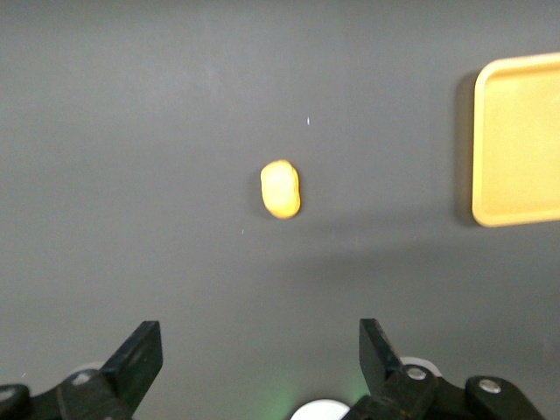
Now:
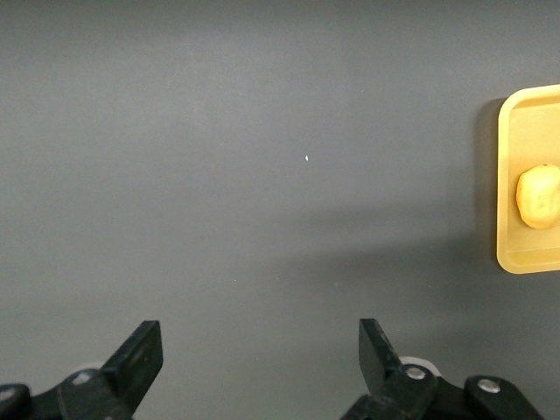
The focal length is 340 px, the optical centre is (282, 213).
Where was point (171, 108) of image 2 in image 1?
[188, 73]
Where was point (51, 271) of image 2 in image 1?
[75, 222]
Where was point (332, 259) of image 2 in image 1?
[329, 213]
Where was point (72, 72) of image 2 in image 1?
[99, 38]
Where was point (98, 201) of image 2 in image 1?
[120, 158]
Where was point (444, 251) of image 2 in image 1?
[427, 207]
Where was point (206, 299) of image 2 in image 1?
[215, 249]
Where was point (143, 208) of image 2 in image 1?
[160, 165]
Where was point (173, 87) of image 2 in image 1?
[190, 54]
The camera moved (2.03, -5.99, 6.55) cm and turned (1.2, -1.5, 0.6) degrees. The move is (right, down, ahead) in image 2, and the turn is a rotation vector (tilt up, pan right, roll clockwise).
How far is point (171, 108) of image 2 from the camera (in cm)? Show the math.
In image 1: (188, 73)
Lens distortion: small
With the camera's turn undone = (188, 73) rotated by (-1.2, 1.5, -0.6) degrees = (197, 83)
Shift in x = 197 - 171 = 26 px
Pixels from centre = 197 - 282 = -85 px
Depth = (focal length * move right - pixels from centre * move ahead) / shift = (340 * 2.03 - (-85) * 6.55) / 26 = (690.2 - (-556.75)) / 26 = 1246.95 / 26 = 48.0 cm
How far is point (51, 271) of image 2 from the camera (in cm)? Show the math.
In image 1: (75, 222)
Lens distortion: small
With the camera's turn undone = (75, 222) rotated by (-1.2, 1.5, -0.6) degrees = (87, 231)
Shift in y = 231 - 271 = -40 px
Pixels from centre = 231 - 213 = 18 px
Depth = (focal length * move down - pixels from centre * move ahead) / shift = (340 * (-5.99) - 18 * 6.55) / (-40) = (-2036.6 - 117.9) / (-40) = -2154.5 / (-40) = 53.9 cm
